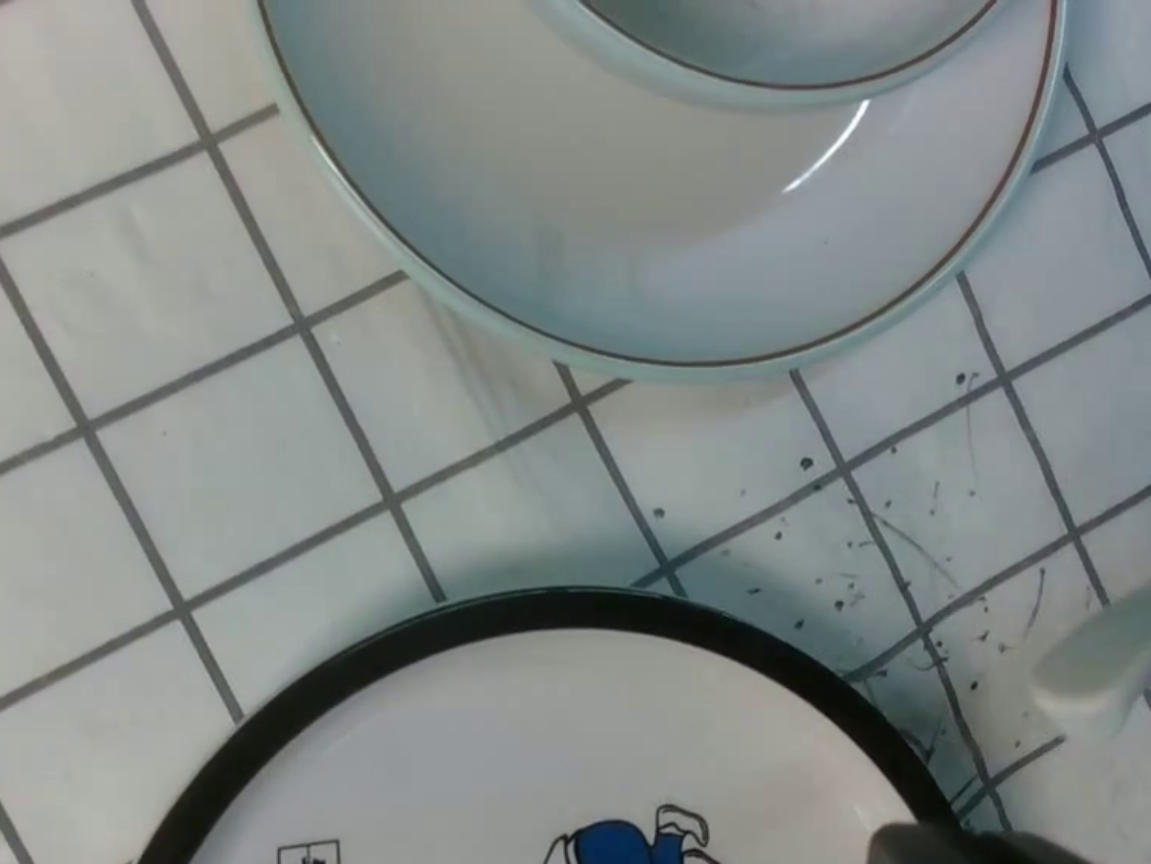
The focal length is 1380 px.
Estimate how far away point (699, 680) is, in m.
0.29
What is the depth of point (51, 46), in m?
0.27
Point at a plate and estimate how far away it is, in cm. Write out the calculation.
Pixel: (692, 228)
Endpoints: (339, 188), (1012, 188)
Apparent size = 1012 - 339 = 673 px
Physical size ≈ 14.5 cm
Depth = focal length × physical size / apparent size = 1380 × 14.5 / 673 = 29.7 cm
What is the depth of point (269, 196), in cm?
27.6
